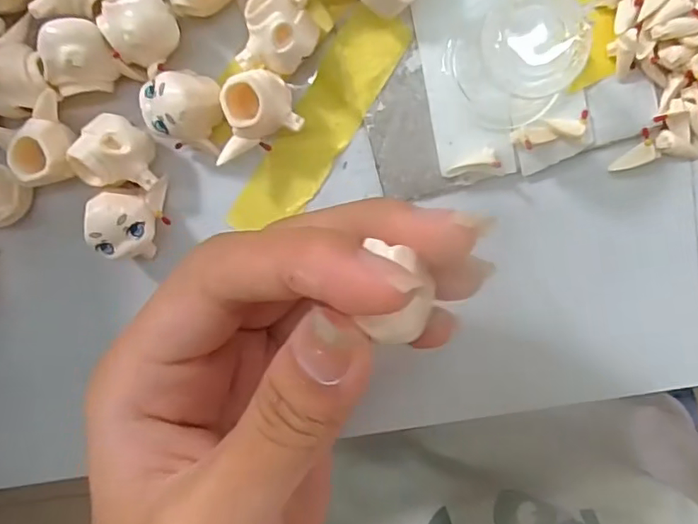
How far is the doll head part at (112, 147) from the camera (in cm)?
15.8
